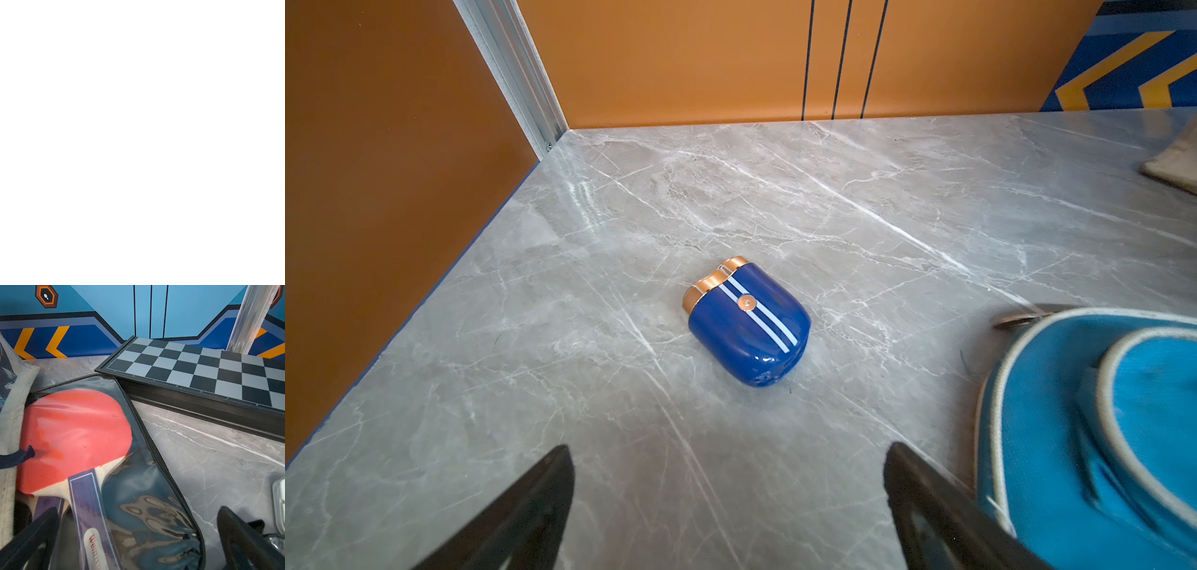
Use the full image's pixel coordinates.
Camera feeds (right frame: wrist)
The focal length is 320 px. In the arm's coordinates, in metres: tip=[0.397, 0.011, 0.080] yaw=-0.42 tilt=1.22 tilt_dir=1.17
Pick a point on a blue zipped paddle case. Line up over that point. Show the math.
Blue zipped paddle case: pixel (1099, 419)
Where the gripper would land: (739, 506)
Offset right in the image ~ 0.132 m
Offset up in the image ~ 0.016 m
Image right, in the arm's axes = (cos(yaw), sin(yaw)) = (cos(-0.42), sin(-0.42)) = (0.913, -0.408)
Image up, in the arm's axes = (-sin(yaw), cos(yaw)) = (0.408, 0.913)
Move = offset right * image right + offset up * image up = 0.132 * (0.913, -0.408) + 0.016 * (0.408, 0.913) = (0.127, -0.039) m
Target = tip + move = (0.397, 0.011) + (0.127, -0.039) = (0.524, -0.028) m
Length of the move = sqrt(0.127**2 + (-0.039)**2) = 0.133 m
Lined up to begin with (within 0.02 m)? 0.133 >= 0.02, so no
